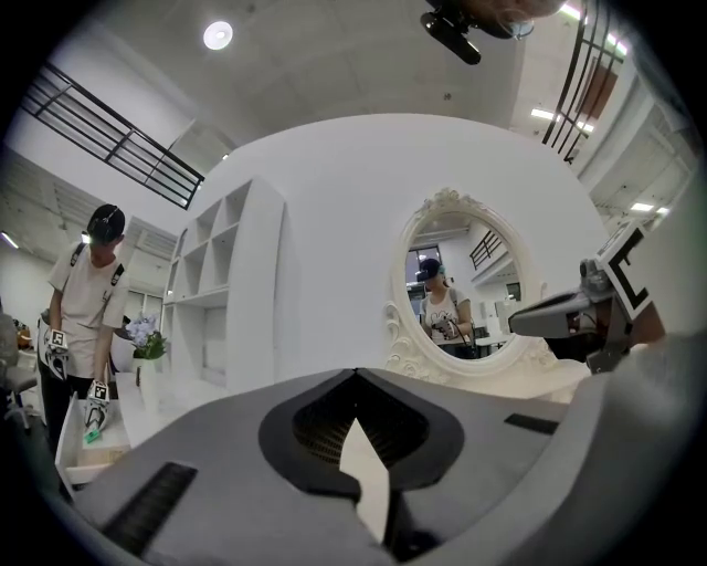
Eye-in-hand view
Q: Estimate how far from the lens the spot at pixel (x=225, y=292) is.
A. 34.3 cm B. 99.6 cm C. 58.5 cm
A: C. 58.5 cm
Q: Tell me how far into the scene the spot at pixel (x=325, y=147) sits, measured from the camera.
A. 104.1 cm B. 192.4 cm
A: A. 104.1 cm
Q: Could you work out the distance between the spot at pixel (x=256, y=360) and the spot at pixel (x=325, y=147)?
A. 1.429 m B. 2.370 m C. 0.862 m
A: A. 1.429 m
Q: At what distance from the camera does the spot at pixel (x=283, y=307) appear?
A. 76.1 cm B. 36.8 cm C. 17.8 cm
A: A. 76.1 cm
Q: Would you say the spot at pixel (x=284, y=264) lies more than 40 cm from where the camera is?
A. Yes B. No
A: A. Yes
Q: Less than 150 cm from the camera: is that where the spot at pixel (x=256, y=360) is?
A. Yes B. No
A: A. Yes
